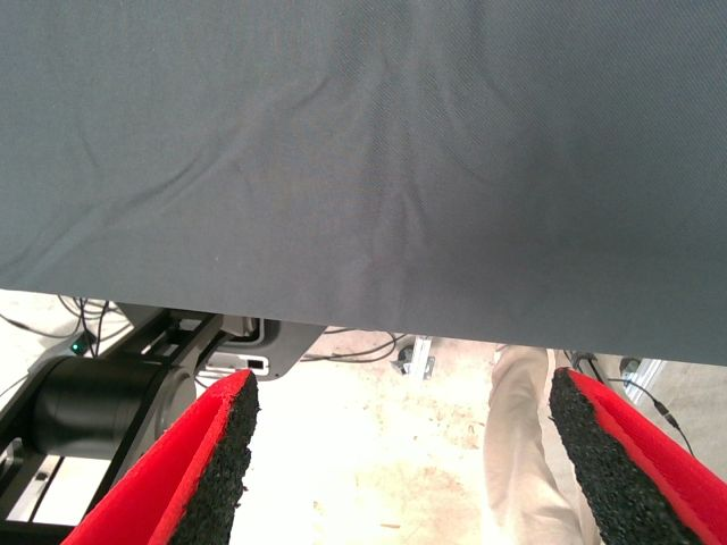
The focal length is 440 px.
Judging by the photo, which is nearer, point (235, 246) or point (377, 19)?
point (377, 19)

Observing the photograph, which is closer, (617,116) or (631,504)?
(631,504)

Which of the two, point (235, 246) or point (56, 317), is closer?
point (235, 246)

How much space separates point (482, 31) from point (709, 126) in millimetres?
111

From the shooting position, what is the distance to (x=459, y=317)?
25.3cm

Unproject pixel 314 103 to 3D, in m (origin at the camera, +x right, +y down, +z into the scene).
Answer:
(-0.023, -0.079, 0.196)

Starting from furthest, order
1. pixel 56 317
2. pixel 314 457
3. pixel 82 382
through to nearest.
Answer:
1. pixel 314 457
2. pixel 56 317
3. pixel 82 382

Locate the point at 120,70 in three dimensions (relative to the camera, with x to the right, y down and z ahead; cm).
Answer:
(-10.8, -9.3, 19.1)

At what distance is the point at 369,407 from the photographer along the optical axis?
147.4 cm

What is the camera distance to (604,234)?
0.222 metres

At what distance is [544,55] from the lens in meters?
0.181

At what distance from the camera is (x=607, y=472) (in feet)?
0.251

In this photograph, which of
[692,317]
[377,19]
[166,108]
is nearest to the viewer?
[377,19]

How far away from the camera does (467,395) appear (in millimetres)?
1430

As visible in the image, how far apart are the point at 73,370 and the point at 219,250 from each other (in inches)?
16.16

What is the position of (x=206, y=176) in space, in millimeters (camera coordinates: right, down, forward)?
(-79, -52, 216)

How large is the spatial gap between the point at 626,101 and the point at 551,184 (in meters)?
0.045

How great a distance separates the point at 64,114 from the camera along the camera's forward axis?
0.202 metres

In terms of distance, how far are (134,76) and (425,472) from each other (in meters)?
1.687

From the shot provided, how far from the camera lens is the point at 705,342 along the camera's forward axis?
253 mm

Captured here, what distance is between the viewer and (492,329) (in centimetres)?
25.6

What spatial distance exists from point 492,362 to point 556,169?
48.24 inches

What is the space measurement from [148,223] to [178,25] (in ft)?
0.322
